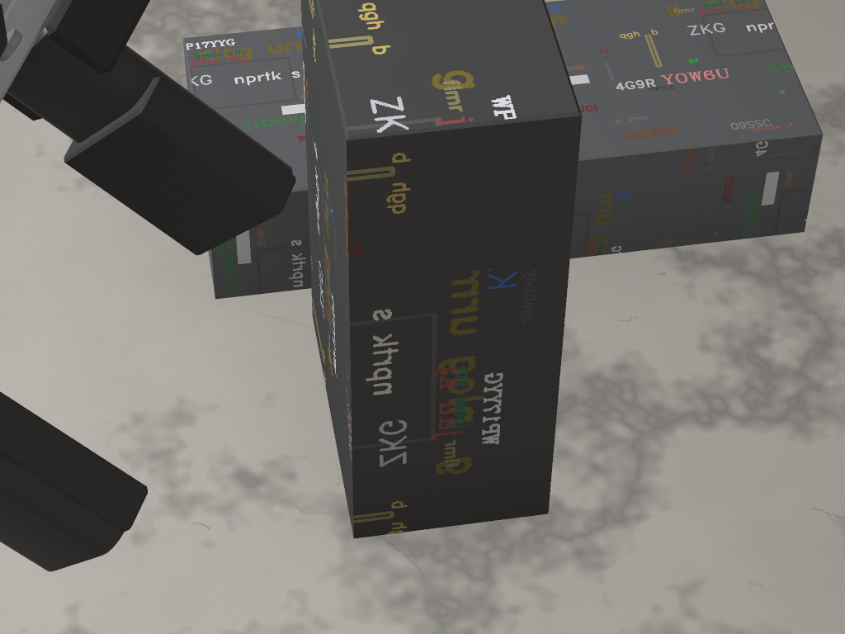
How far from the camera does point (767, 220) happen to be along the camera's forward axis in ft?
2.51

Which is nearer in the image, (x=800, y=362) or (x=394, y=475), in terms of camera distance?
(x=394, y=475)

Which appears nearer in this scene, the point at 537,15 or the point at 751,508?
the point at 537,15

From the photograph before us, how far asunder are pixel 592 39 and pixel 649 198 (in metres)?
0.06

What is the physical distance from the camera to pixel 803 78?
2.721 ft

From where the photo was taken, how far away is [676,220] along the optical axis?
757mm

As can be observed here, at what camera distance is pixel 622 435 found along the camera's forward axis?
709 millimetres

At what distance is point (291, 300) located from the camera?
748mm

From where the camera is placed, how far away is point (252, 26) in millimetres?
847

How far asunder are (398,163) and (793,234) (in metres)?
0.25

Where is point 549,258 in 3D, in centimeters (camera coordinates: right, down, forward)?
(3.4, -1.6, 60.3)

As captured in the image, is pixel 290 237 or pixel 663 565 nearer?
pixel 663 565

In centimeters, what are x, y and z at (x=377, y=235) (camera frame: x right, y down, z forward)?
(-1.2, -2.1, 58.5)

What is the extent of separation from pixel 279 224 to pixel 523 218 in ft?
0.51

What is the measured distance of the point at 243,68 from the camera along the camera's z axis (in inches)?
29.80

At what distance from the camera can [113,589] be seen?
2.182ft

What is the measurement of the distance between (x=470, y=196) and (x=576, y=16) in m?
0.21
